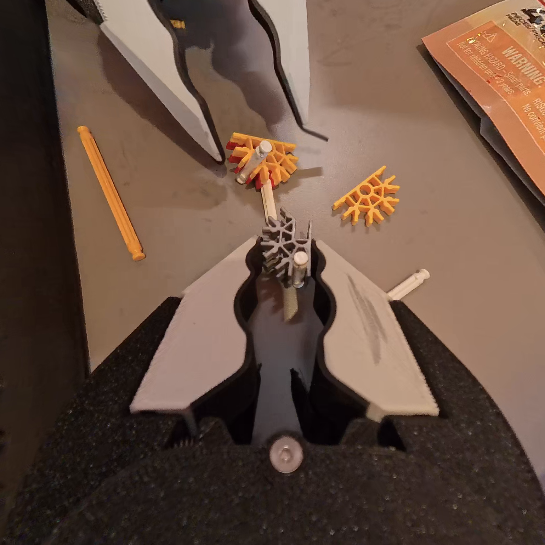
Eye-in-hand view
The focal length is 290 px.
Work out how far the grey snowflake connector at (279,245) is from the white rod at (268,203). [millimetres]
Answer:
35 millimetres
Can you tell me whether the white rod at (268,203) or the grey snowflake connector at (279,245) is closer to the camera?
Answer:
The grey snowflake connector
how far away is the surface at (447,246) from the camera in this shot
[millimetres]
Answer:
150 millimetres
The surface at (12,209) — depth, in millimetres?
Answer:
144 millimetres
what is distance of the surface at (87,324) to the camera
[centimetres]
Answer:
15.0 centimetres
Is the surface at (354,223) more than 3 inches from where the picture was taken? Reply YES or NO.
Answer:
YES
